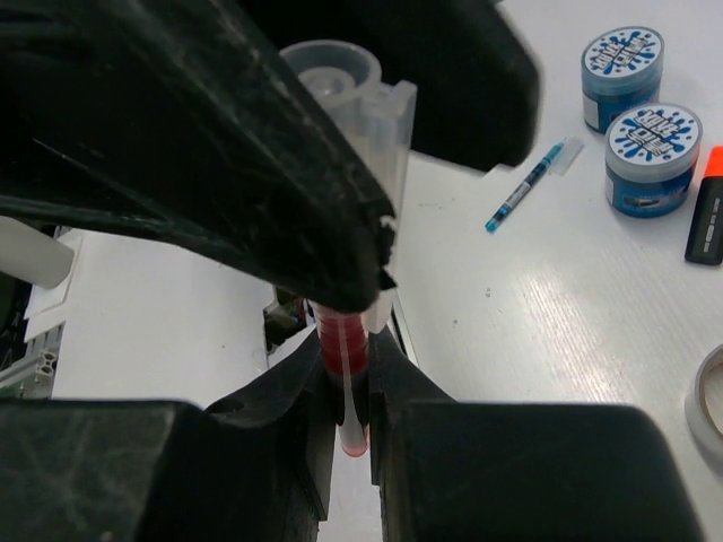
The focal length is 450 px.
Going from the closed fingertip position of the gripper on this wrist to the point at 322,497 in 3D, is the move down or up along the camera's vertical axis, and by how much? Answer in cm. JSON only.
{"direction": "down", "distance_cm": 3.4}

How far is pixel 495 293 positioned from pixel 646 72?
0.22 m

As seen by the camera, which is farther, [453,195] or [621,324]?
[453,195]

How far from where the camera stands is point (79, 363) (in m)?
0.62

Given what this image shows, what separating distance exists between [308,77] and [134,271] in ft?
2.27

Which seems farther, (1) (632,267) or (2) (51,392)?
(2) (51,392)

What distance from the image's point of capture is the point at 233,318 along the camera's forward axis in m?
0.53

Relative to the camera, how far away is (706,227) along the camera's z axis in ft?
1.12

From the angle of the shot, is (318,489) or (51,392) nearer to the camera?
(318,489)

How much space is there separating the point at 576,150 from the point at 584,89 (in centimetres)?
5.7

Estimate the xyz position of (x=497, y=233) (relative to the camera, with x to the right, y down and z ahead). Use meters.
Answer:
(0.123, -0.034, 0.432)

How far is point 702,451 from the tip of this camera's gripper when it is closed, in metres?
0.29

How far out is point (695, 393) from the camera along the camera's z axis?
27.3 cm

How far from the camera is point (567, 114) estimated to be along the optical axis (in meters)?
0.46

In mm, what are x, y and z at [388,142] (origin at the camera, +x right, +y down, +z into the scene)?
(3, -20, 70)

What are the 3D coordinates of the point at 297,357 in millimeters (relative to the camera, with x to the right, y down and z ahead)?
(-17, 21, 103)

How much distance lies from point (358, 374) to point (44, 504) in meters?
0.08

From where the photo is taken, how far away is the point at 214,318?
54.7cm

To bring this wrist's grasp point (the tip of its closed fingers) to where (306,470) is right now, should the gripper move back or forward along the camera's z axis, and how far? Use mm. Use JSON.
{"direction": "back", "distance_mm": 69}

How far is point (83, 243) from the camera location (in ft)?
2.55

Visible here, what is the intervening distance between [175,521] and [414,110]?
0.06 metres

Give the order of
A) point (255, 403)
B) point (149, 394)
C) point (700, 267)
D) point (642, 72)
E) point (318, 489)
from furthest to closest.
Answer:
point (149, 394), point (642, 72), point (700, 267), point (318, 489), point (255, 403)

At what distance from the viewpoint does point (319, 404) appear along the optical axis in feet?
0.32

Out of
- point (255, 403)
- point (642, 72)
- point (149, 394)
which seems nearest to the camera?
point (255, 403)

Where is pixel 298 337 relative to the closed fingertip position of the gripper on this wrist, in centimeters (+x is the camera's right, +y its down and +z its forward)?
(-7.3, 5.6, 33.2)

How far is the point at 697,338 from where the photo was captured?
321 mm

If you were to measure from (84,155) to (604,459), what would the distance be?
0.07 m
